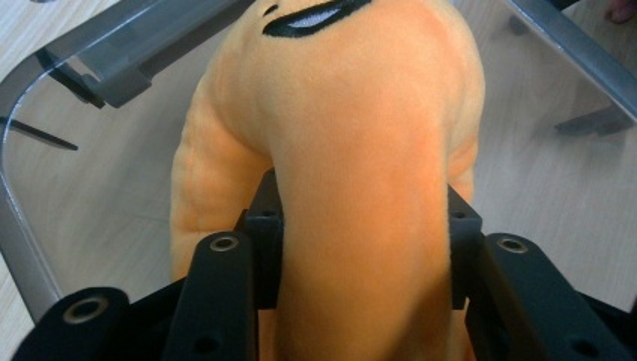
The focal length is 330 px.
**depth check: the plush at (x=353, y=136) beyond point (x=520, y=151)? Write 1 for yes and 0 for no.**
0

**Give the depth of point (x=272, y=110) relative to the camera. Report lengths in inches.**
~2.8 in

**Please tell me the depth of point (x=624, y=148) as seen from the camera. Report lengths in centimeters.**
~21.4 cm

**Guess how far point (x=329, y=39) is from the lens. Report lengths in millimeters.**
~69 mm

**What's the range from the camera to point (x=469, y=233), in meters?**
~0.077 m

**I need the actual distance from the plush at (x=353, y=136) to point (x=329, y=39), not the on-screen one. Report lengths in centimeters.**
~2.2 cm

